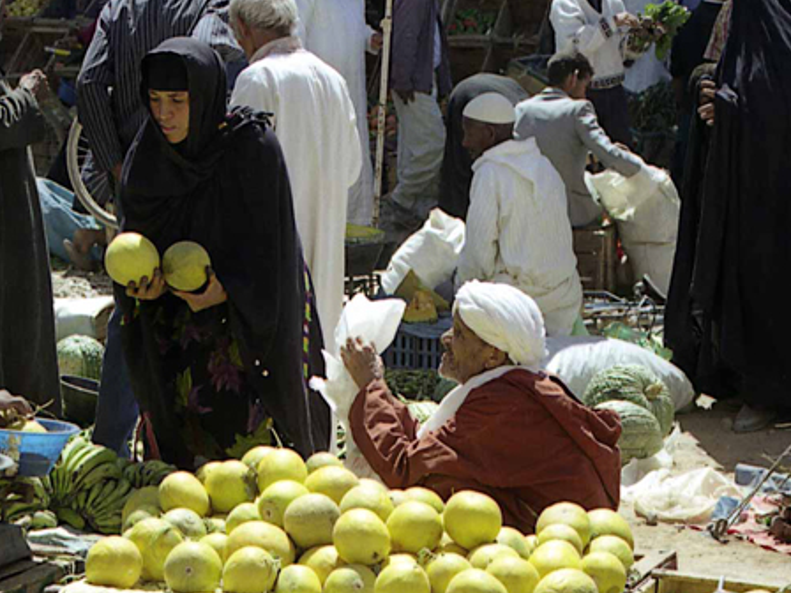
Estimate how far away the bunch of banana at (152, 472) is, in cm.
414.8
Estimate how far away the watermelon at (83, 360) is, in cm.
740.6
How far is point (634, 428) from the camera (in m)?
6.840
